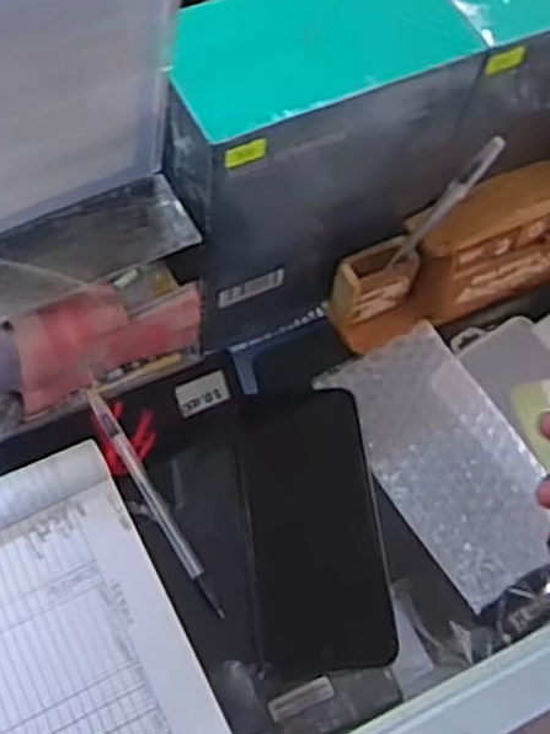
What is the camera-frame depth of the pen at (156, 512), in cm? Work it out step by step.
Edge pixels: (87, 389), (224, 615)
Physical size across the view ~ 16.0 cm
Size in pixels = sqrt((224 - 87)**2 + (615 - 389)**2) = 264 px
Focal length ~ 870 px
Depth = focal length * physical size / size in pixels = 870 * 16.0 / 264 = 52.7 cm
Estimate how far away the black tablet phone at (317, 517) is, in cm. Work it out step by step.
Edge pixels: (294, 392), (334, 672)
Physical size across the view ~ 16.8 cm
Size in pixels = sqrt((334 - 294)**2 + (672 - 392)**2) = 283 px
Depth = focal length * physical size / size in pixels = 870 * 16.8 / 283 = 51.6 cm
